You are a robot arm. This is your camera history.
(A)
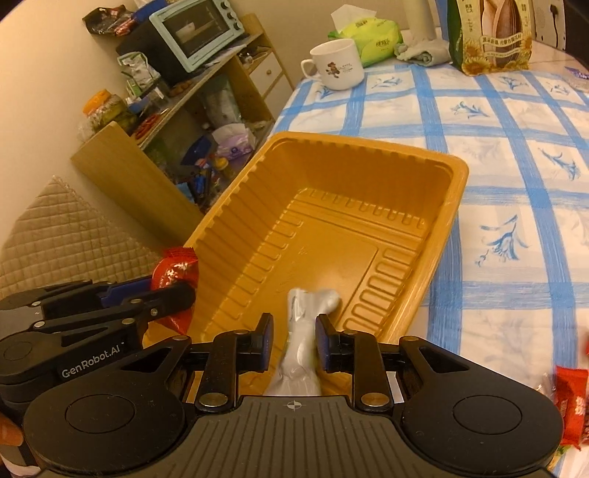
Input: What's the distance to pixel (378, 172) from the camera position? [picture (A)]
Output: Around 24.2 cm.
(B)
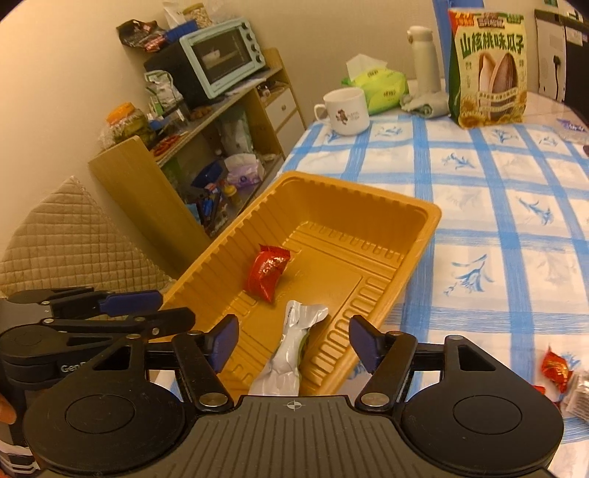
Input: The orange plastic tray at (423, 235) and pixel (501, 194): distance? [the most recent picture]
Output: Around 20.0 cm.
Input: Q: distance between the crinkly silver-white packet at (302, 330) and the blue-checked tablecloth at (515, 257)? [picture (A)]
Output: Around 19.8 cm.
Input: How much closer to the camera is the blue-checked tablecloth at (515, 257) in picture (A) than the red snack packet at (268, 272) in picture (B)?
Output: 11.9 cm.
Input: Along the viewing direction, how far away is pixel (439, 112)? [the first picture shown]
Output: Around 31.0 cm.
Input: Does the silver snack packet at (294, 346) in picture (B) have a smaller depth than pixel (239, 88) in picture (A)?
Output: Yes.
